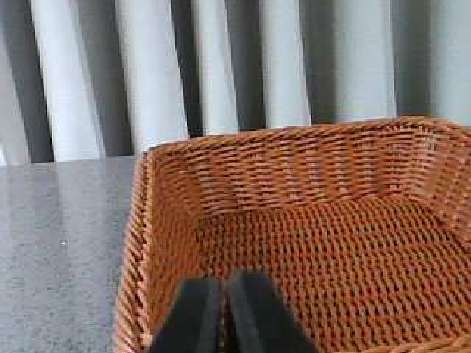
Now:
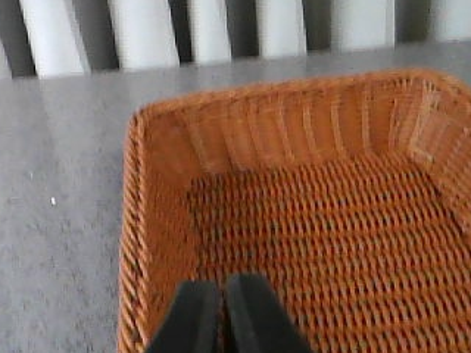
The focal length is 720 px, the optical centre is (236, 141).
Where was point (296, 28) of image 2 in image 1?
[302, 112]
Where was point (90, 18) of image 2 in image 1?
[108, 105]
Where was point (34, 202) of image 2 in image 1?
[45, 244]
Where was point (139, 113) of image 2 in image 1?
[149, 153]
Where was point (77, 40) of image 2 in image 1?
[95, 124]
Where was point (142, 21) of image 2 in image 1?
[156, 107]
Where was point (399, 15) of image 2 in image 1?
[400, 105]
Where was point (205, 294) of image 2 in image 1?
on the gripper
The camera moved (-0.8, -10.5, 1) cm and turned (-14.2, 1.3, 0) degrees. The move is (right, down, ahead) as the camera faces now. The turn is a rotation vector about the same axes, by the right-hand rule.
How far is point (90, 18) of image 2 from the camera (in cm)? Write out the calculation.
Same point in image 1: (108, 105)
Lens distortion: small
Corrected for the turn = (108, 105) rotated by (14.2, -1.3, 0) degrees = (85, -81)
Parallax in y = -81 - 18 = -99 px
Pixels from centre = -81 - 141 = -222 px
Depth = (focal length × move down - pixels from centre × move ahead) / parallax = (720 × (-10.5) - (-222) × 1) / (-99) = (-7560 - (-222)) / (-99) = -7338 / (-99) = 74.1 cm
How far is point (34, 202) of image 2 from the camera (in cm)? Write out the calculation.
Same point in image 1: (45, 244)
Lens distortion: small
Corrected for the turn = (45, 244) rotated by (14.2, -1.3, 0) degrees = (28, 65)
Parallax in y = 65 - 202 = -137 px
Pixels from centre = 65 - 141 = -76 px
Depth = (focal length × move down - pixels from centre × move ahead) / parallax = (720 × (-10.5) - (-76) × 1) / (-137) = (-7560 - (-76)) / (-137) = -7484 / (-137) = 54.6 cm
